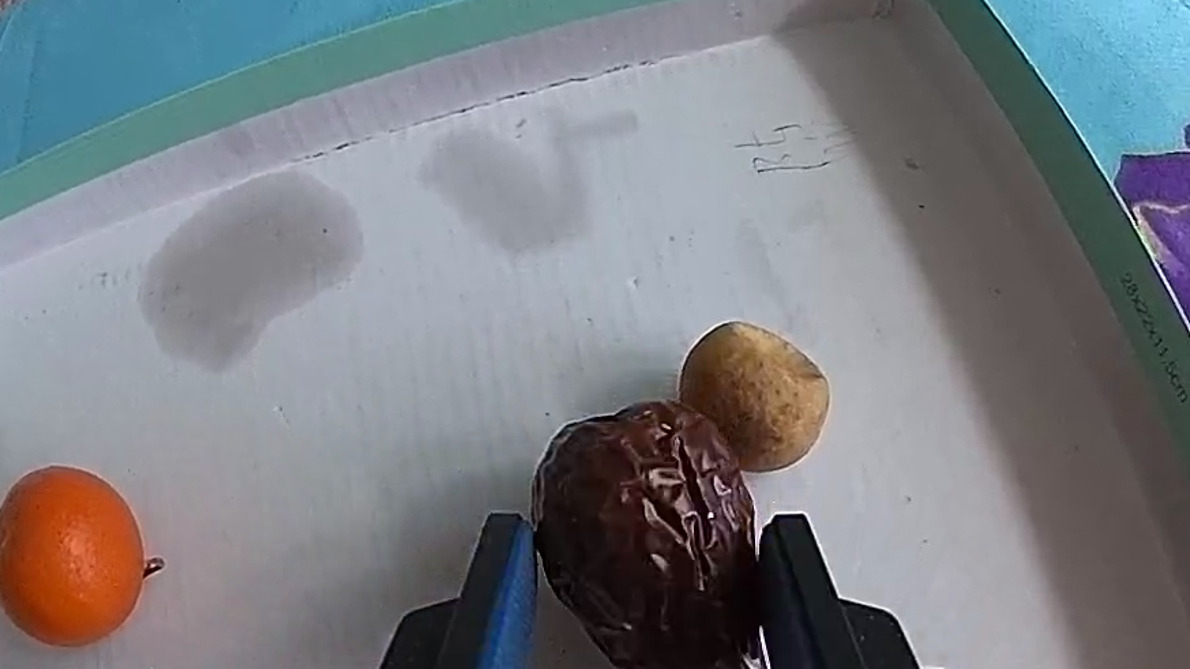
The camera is 147 millimetres above the table.
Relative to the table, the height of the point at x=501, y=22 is 20 millimetres.
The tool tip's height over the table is 15 millimetres.
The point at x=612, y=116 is 0 millimetres above the table.
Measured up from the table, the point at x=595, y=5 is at 18 millimetres.
